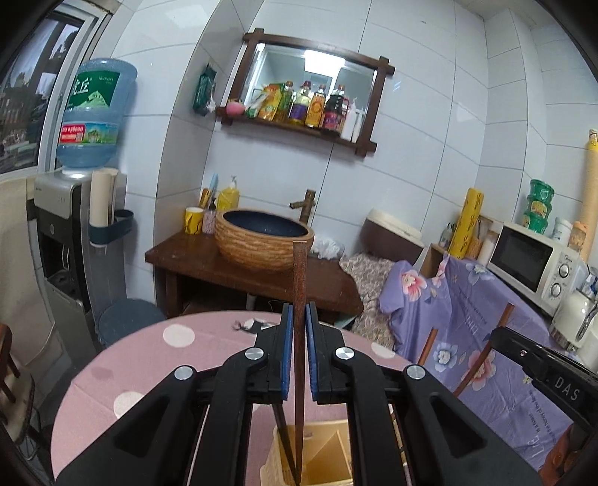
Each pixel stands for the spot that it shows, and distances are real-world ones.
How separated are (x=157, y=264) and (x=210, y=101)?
653mm

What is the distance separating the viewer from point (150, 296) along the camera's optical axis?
32.32 inches

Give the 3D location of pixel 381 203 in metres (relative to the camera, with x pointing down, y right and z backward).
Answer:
(-0.241, 0.419, -1.111)

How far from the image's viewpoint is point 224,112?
88.8 cm

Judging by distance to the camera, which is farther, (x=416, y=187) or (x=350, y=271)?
(x=416, y=187)

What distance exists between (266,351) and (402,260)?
38.50 inches

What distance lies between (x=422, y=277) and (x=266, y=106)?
0.969 m

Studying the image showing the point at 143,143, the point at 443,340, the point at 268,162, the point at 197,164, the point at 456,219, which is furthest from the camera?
the point at 456,219

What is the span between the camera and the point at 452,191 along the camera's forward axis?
1.075m

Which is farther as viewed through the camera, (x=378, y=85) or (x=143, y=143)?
(x=378, y=85)

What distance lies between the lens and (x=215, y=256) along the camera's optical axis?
2.673ft

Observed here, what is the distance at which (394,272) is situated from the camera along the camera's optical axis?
797 millimetres

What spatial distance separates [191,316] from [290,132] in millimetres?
905

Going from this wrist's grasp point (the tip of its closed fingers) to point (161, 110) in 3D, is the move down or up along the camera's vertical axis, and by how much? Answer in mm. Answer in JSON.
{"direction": "up", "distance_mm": 525}

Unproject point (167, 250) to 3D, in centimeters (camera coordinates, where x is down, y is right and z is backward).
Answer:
(-0.1, -49.2, -75.3)

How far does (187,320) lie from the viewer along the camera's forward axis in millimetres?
469

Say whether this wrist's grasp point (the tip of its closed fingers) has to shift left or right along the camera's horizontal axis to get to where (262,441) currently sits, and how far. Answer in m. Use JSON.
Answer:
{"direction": "left", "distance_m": 0.057}

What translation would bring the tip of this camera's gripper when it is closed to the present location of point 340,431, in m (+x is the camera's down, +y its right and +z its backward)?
(0.161, 0.045, -0.058)

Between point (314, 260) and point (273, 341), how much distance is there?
957 mm

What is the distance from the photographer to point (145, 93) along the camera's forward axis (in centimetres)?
54.9

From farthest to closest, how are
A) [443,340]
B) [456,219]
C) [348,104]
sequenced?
[456,219] → [348,104] → [443,340]

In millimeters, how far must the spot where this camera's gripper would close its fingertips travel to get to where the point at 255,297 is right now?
914

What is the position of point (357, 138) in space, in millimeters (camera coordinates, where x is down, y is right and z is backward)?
(-525, 269, -958)

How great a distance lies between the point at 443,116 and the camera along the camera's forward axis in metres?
0.929

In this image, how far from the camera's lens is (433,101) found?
901mm

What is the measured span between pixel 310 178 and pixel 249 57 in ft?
2.410
